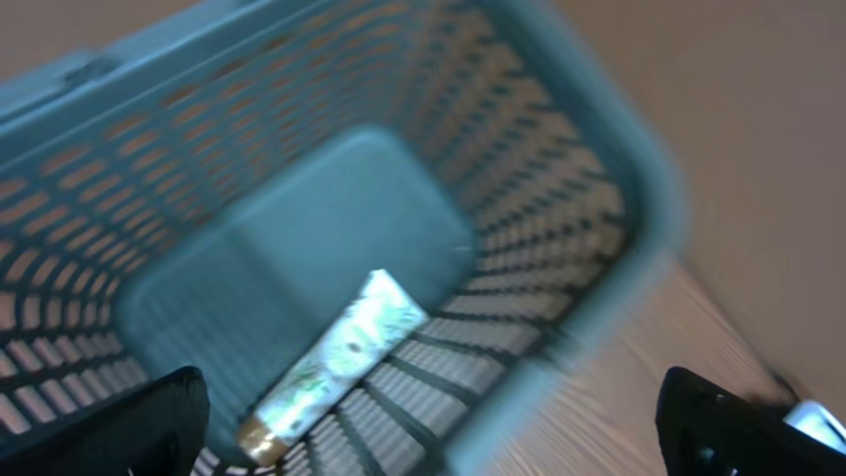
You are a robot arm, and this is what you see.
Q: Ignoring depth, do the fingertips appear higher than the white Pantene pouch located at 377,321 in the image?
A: No.
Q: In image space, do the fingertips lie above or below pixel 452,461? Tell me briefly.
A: In the camera image, the fingertips are above pixel 452,461.
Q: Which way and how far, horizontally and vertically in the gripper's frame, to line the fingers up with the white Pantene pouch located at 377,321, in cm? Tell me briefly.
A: It's 5.0 centimetres left and 20.6 centimetres down.
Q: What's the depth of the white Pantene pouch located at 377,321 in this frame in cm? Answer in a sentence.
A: The distance between the lens and the white Pantene pouch located at 377,321 is 45.4 centimetres.
